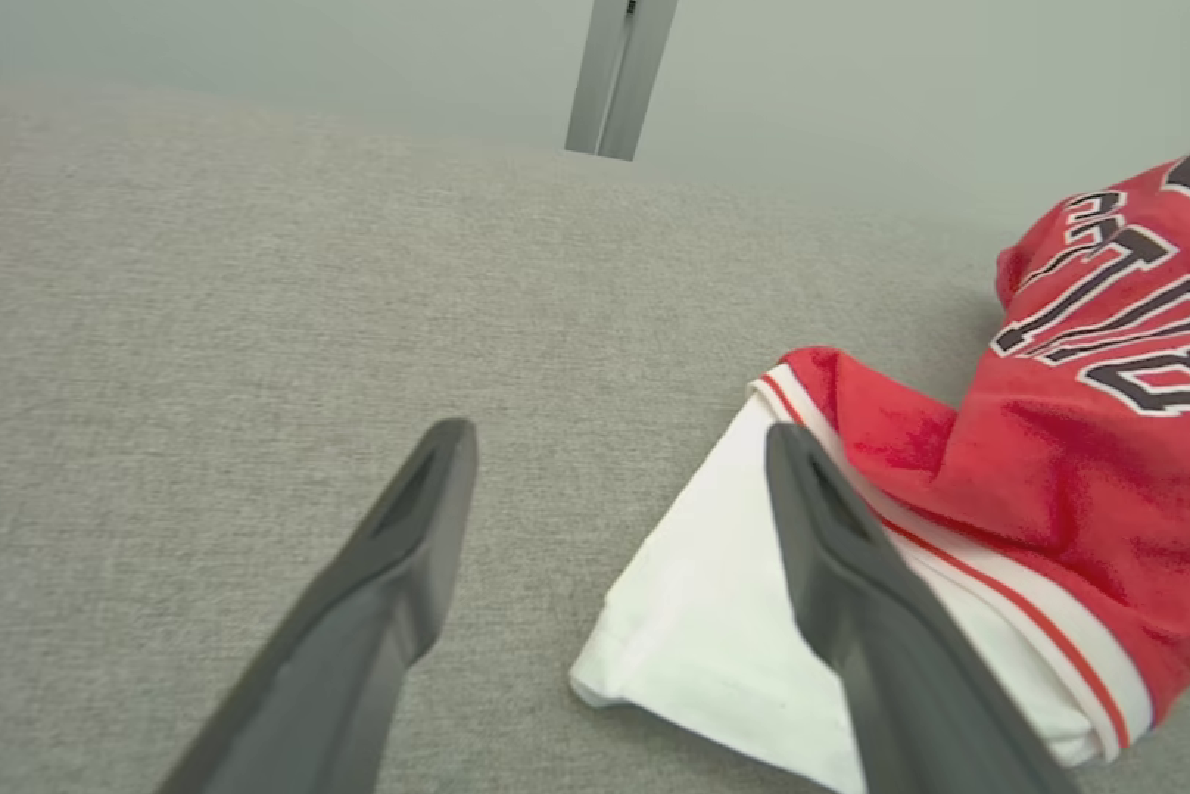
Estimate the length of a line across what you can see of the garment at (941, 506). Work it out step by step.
Actual size: about 12.9 cm
Edges: (864, 366), (1082, 760)
Size in pixels = sqrt((1082 - 864)^2 + (760 - 366)^2) = 450 px
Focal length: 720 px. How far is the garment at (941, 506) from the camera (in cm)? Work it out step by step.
Depth = focal length * actual size / size in pixels = 720 * 12.9 / 450 = 20.6 cm
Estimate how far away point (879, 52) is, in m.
0.742
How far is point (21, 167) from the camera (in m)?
0.280
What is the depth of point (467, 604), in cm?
18.3
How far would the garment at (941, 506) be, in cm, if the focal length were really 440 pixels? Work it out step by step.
Depth = focal length * actual size / size in pixels = 440 * 12.9 / 450 = 12.6 cm
